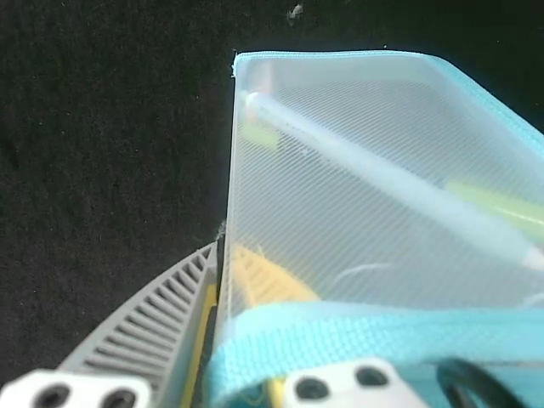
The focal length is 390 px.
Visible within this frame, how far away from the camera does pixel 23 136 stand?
24.8cm

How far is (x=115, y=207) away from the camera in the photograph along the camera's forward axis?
25.2 centimetres

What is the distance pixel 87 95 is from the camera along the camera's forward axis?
24.4cm

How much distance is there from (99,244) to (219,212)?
82 millimetres

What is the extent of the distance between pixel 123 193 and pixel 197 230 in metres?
0.053

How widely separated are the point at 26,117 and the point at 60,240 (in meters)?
0.081

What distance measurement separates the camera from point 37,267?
0.842 ft

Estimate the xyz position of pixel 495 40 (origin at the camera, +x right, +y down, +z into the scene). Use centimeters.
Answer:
(14.5, -9.9, 24.1)

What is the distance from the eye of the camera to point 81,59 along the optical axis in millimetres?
242

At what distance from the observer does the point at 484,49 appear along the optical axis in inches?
9.52

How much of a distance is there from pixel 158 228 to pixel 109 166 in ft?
0.166

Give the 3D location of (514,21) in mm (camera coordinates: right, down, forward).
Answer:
(157, -110, 239)

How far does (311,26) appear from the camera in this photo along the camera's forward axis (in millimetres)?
240

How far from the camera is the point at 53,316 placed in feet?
0.855
